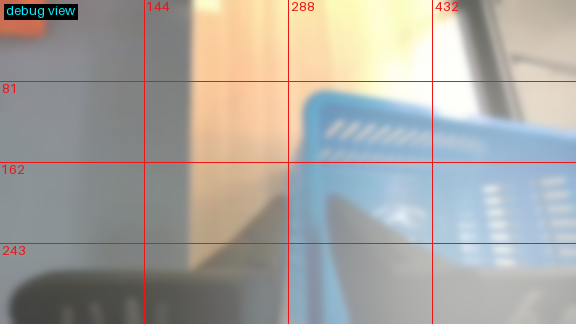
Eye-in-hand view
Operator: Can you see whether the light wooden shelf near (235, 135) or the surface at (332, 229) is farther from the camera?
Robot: light wooden shelf near (235, 135)
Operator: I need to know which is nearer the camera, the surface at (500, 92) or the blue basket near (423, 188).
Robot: blue basket near (423, 188)
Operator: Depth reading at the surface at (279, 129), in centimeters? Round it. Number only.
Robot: 15
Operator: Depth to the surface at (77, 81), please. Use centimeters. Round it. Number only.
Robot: 16
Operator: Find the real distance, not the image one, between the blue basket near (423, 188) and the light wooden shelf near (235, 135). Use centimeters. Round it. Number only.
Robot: 12
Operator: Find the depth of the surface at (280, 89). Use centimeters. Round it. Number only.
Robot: 16
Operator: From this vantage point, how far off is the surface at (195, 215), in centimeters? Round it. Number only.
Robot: 13
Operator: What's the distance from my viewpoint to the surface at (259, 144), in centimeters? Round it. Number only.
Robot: 15
